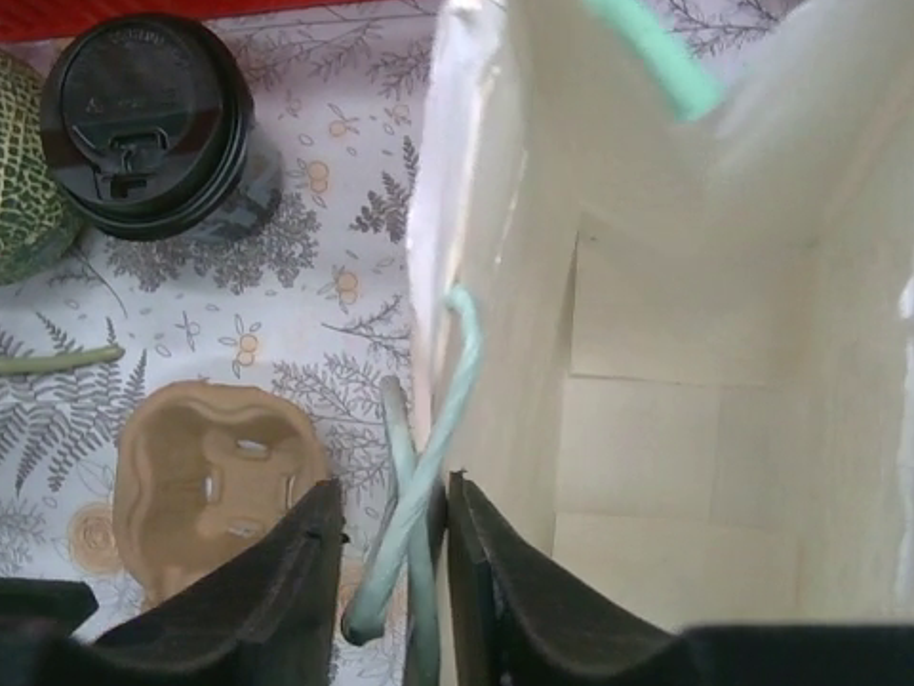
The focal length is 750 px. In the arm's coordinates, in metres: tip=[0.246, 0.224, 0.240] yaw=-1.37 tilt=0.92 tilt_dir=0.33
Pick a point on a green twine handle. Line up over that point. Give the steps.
Green twine handle: at (406, 536)
Going straight down, the gripper lands at: (478, 456)
Gap right in the picture ≈ 0.006 m (measured in the arm's xy plane; from this camera angle, the point appears left of the landing spot)
Gap up in the picture ≈ -0.003 m
Picture right, in the arm's axes = (cos(yaw), sin(yaw)) = (cos(-1.37), sin(-1.37)) = (0.199, -0.980)
Picture up, in the arm's axes = (-sin(yaw), cos(yaw)) = (0.980, 0.199)
Move = gap right · picture right + gap up · picture up = 0.006 · (0.199, -0.980) + (-0.003) · (0.980, 0.199) = (-0.002, -0.006) m
Target = tip + move = (0.246, 0.224) + (-0.002, -0.006) = (0.244, 0.218) m
Distance to move = √((-0.002)² + (-0.006)²) = 0.006 m
Lined up already (within 0.02 m)? 0.006 < 0.02, so yes
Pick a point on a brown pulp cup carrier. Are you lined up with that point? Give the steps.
Brown pulp cup carrier: at (219, 460)
Going straight down, the gripper lands at: (478, 456)
Gap right in the picture ≈ -0.134 m
Gap up in the picture ≈ -0.002 m
Picture right, in the arm's axes = (cos(yaw), sin(yaw)) = (cos(-1.37), sin(-1.37)) = (0.199, -0.980)
Picture up, in the arm's axes = (-sin(yaw), cos(yaw)) = (0.980, 0.199)
Move = gap right · picture right + gap up · picture up = -0.134 · (0.199, -0.980) + (-0.002) · (0.980, 0.199) = (-0.029, 0.131) m
Target = tip + move = (0.246, 0.224) + (-0.029, 0.131) = (0.217, 0.355) m
Distance to move = √((-0.029)² + 0.131²) = 0.134 m
Lined up (within 0.02 m)? 0.134 ≥ 0.02, so no
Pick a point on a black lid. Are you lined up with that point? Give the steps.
Black lid: at (147, 100)
Going straight down, the gripper lands at: (478, 456)
Gap right in the picture ≈ -0.122 m
Gap up in the picture ≈ 0.144 m
Picture right, in the arm's axes = (cos(yaw), sin(yaw)) = (cos(-1.37), sin(-1.37)) = (0.199, -0.980)
Picture up, in the arm's axes = (-sin(yaw), cos(yaw)) = (0.980, 0.199)
Move = gap right · picture right + gap up · picture up = -0.122 · (0.199, -0.980) + 0.144 · (0.980, 0.199) = (0.117, 0.148) m
Target = tip + move = (0.246, 0.224) + (0.117, 0.148) = (0.363, 0.372) m
Distance to move = √(0.117² + 0.148²) = 0.189 m
Lined up (within 0.02 m)? 0.189 ≥ 0.02, so no
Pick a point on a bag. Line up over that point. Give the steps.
Bag: at (739, 408)
Going straight down, the gripper lands at: (478, 456)
Gap right in the picture ≈ 0.119 m
Gap up in the picture ≈ 0.024 m
Picture right, in the arm's axes = (cos(yaw), sin(yaw)) = (cos(-1.37), sin(-1.37)) = (0.199, -0.980)
Picture up, in the arm's axes = (-sin(yaw), cos(yaw)) = (0.980, 0.199)
Move = gap right · picture right + gap up · picture up = 0.119 · (0.199, -0.980) + 0.024 · (0.980, 0.199) = (0.047, -0.112) m
Target = tip + move = (0.246, 0.224) + (0.047, -0.112) = (0.293, 0.112) m
Distance to move = √(0.047² + (-0.112)²) = 0.121 m
Lined up already (within 0.02 m)? 0.121 ≥ 0.02, so no
